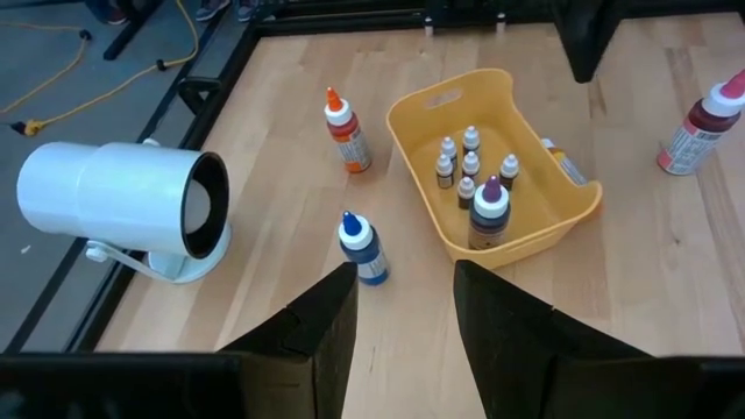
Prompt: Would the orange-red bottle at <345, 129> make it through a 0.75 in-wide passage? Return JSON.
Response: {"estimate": false}

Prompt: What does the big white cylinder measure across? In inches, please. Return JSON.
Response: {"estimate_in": 3.7}

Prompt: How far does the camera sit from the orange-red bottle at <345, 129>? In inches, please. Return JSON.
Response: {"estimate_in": 16.3}

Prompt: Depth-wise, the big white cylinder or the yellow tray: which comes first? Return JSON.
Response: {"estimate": "big white cylinder"}

